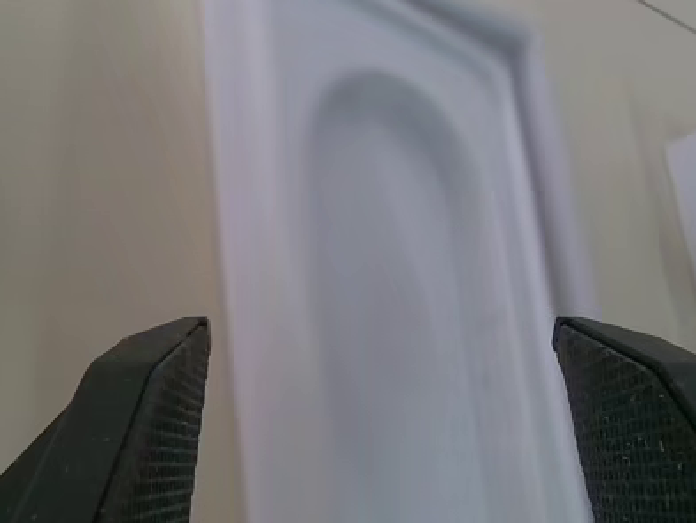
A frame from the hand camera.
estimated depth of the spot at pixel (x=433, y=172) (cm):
19.5
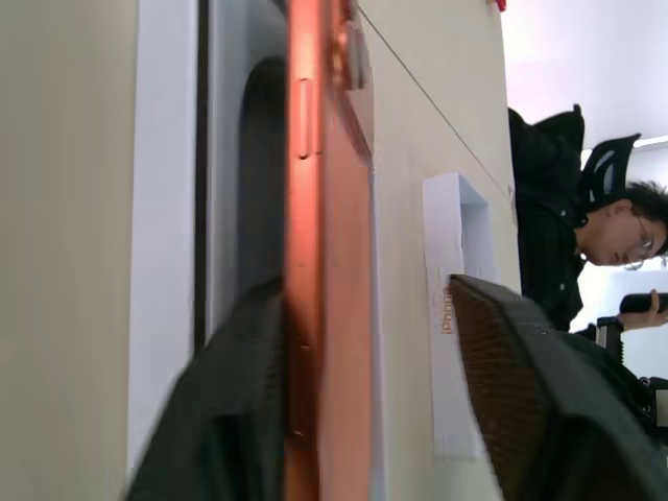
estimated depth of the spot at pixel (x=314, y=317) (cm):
8.1
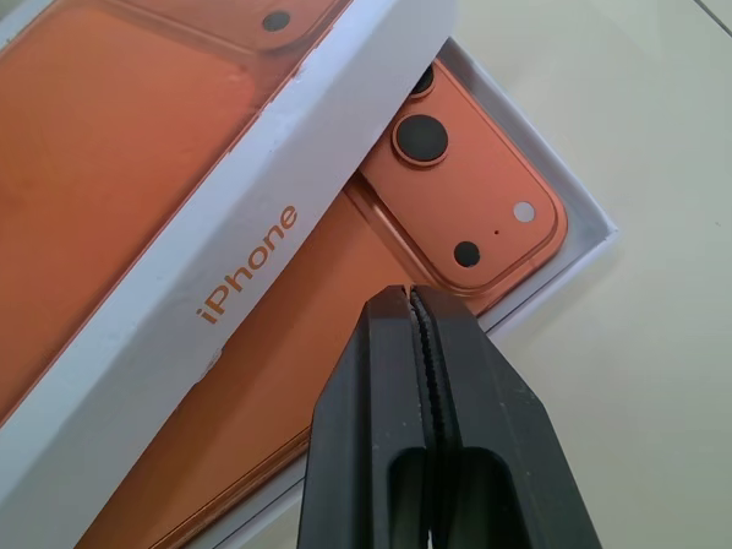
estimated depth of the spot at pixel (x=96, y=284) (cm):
8.6
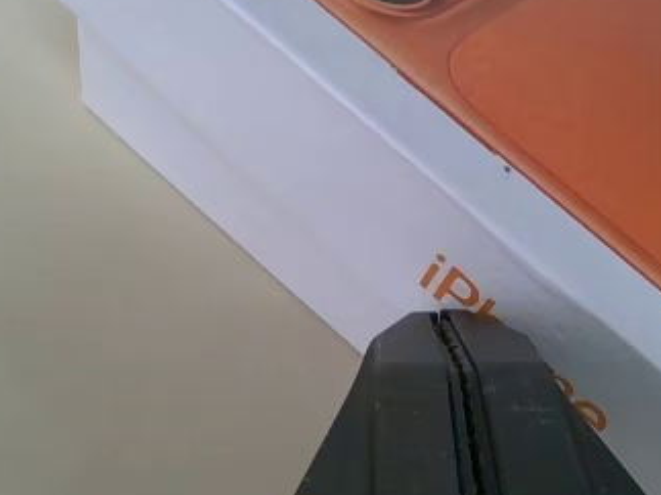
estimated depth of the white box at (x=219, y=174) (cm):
12.6
